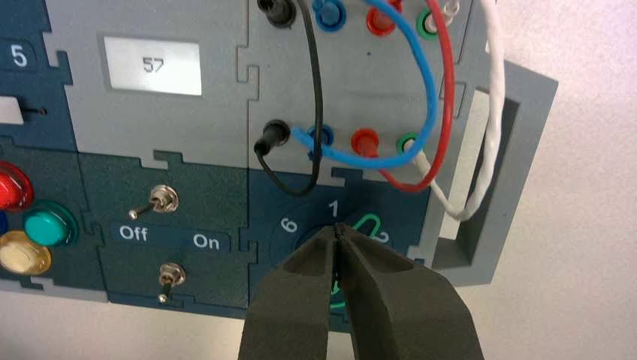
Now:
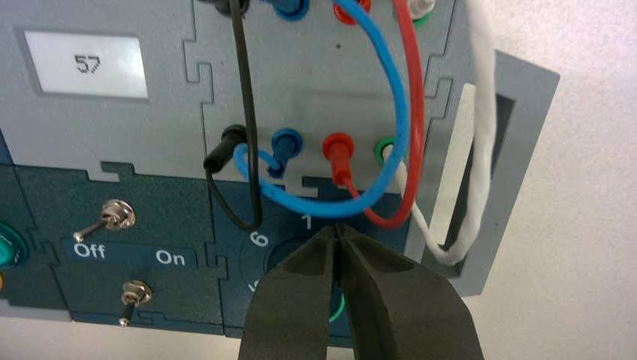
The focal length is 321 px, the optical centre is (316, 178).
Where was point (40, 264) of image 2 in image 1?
[87, 245]
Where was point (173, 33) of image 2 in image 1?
[229, 40]
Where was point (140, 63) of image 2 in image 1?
[197, 65]
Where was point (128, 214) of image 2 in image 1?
[173, 199]
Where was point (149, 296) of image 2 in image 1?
[183, 278]
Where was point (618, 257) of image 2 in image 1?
[620, 263]
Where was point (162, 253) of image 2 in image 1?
[199, 237]
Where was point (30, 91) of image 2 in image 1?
[102, 86]
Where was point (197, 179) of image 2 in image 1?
[238, 168]
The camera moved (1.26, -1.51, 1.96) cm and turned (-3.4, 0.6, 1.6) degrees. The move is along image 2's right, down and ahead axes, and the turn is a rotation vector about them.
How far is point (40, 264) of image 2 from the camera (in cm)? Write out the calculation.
Match in image 1: (87, 245)
Lens distortion: small
Without the rotation = (87, 245) rotated by (3.4, -0.6, -1.6) degrees = (86, 232)
Shift in x = 86 − 40 = 46 px
Pixels from centre = 86 − 316 = -230 px
Depth = (focal length × move right − pixels from centre × move ahead) / shift = (321 × 1.26 − (-230) × 1.96) / 46 = (404.46 − (-450.8)) / 46 = 855.26 / 46 = 18.6 cm
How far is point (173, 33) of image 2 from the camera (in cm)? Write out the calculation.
Match in image 1: (229, 40)
Lens distortion: small
Without the rotation = (229, 40) rotated by (3.4, -0.6, -1.6) degrees = (219, 19)
Shift in x = 219 − 173 = 46 px
Pixels from centre = 219 − 316 = -97 px
Depth = (focal length × move right − pixels from centre × move ahead) / shift = (321 × 1.26 − (-97) × 1.96) / 46 = (404.46 − (-190.12)) / 46 = 594.58 / 46 = 12.9 cm
